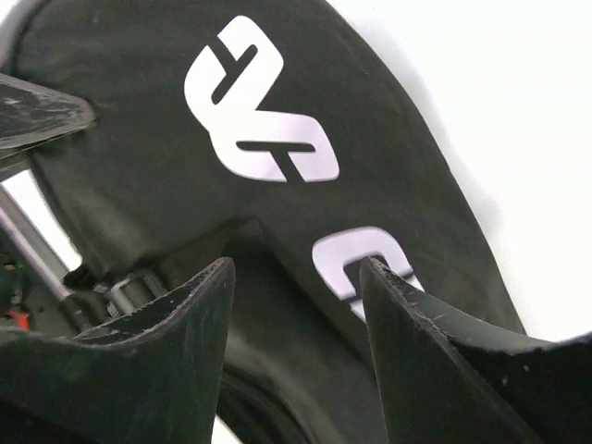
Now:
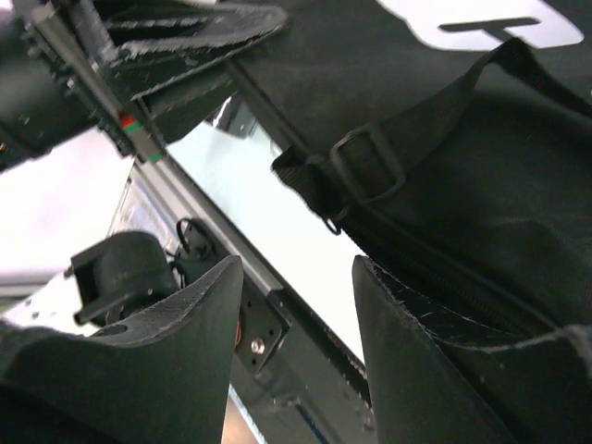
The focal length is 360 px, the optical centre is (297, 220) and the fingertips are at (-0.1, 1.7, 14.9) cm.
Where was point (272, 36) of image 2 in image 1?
[75, 133]
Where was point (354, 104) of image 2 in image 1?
[140, 244]
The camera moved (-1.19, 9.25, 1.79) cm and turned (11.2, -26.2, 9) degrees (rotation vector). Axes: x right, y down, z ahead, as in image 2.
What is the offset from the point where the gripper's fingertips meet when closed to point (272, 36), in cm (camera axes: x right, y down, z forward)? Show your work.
Match in image 1: (75, 133)
Lens distortion: small
Without the rotation = (75, 133) rotated by (-11.2, 26.2, -9) degrees = (261, 231)
Parallax in y = 231 - 36 = 195 px
Pixels from centre = 231 - 220 = 11 px
Depth = (focal length * move down - pixels from centre * move ahead) / parallax = (360 * 9.25 - 11 * 1.79) / 195 = (3330 - 19.69) / 195 = 3310.31 / 195 = 17.0 cm
Right of the camera = (x - centre x) * depth / focal length = (272 - 297) * 17.0 / 360 = -1.2 cm
Down from the camera = (y - centre y) * depth / focal length = (36 - 220) * 17.0 / 360 = -8.7 cm
From the fingertips = (right, down, depth) - fingertips = (-1.2, -8.7, 17.0) - (-0.1, 1.7, 14.9) = (-1.1, -10.4, 2.1) cm
If I closed now, would that point be between the fingertips? no
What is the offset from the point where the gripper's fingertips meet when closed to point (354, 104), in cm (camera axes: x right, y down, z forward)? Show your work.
Match in image 1: (140, 244)
Lens distortion: small
Without the rotation = (140, 244) rotated by (-11.2, 26.2, -9) degrees = (322, 323)
Parallax in y = 323 - 104 = 219 px
Pixels from centre = 323 - 220 = 103 px
Depth = (focal length * move down - pixels from centre * move ahead) / parallax = (360 * 9.25 - 103 * 1.79) / 219 = (3330 - 184.37) / 219 = 3145.63 / 219 = 14.4 cm
Right of the camera = (x - centre x) * depth / focal length = (354 - 297) * 14.4 / 360 = 2.3 cm
Down from the camera = (y - centre y) * depth / focal length = (104 - 220) * 14.4 / 360 = -4.6 cm
From the fingertips = (right, down, depth) - fingertips = (2.3, -4.6, 14.4) - (-0.1, 1.7, 14.9) = (2.4, -6.3, -0.5) cm
If I closed now, would that point be between the fingertips? no
